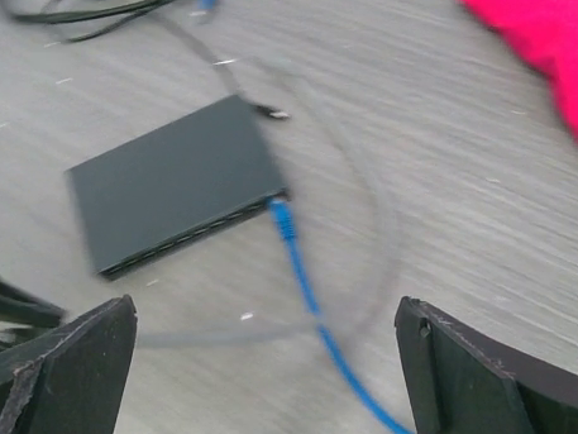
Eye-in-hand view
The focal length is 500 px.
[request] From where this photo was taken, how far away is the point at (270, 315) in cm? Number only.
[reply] 34.8
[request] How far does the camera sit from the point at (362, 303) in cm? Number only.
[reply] 34.3
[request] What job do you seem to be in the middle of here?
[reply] Connecting cables to a device
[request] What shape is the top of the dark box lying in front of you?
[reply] Its top is a flat rectangle.
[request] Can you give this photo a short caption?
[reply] Dark box with a blue cable on a grey surface
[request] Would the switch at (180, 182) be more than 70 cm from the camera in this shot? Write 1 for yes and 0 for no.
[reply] 0
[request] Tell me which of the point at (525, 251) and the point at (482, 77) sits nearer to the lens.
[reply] point at (525, 251)
